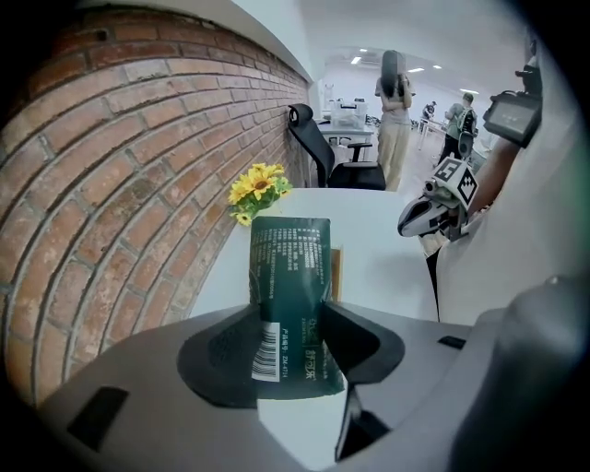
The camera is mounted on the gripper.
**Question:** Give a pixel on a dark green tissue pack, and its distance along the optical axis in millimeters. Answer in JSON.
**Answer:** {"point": [289, 267], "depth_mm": 104}

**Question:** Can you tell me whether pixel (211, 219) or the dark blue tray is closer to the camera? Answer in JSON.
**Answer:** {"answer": null}

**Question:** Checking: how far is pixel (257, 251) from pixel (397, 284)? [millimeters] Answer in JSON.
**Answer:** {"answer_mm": 337}

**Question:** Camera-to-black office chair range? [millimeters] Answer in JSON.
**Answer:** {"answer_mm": 1111}

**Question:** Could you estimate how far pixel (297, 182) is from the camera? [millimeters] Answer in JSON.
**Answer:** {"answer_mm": 1333}

